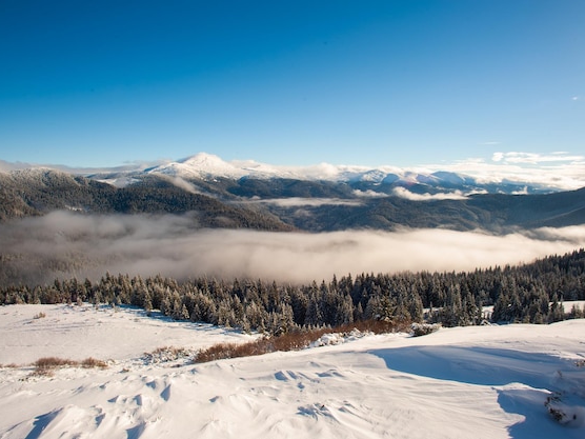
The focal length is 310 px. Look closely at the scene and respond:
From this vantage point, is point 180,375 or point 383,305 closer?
point 180,375

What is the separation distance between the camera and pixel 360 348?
11.3 metres

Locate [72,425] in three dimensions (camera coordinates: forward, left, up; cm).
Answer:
(665, 467, -440)

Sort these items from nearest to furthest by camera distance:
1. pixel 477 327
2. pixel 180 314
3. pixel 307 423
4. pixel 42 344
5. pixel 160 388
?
pixel 307 423, pixel 160 388, pixel 477 327, pixel 42 344, pixel 180 314

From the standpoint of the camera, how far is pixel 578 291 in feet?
239

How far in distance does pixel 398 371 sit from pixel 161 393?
6532 mm

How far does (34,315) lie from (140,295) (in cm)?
1773

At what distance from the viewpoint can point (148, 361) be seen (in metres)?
25.2

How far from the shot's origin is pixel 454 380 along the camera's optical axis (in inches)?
302

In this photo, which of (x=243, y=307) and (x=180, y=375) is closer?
(x=180, y=375)

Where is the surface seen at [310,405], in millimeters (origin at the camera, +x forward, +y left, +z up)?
(7147, -440, -4364)

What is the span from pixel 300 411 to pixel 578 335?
9107mm

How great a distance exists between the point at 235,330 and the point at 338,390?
44.0 meters

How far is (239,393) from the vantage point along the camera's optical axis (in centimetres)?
826

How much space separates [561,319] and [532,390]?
192ft

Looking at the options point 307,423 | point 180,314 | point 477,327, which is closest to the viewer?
point 307,423

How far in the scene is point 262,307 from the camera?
69.7 m

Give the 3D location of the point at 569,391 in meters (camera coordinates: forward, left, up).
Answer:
(6.17, -5.73, -3.56)

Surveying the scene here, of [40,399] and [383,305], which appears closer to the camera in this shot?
[40,399]

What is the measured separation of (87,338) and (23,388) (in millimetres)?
31160

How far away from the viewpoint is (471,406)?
256 inches

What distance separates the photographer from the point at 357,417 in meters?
6.46

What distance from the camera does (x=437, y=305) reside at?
7525 centimetres
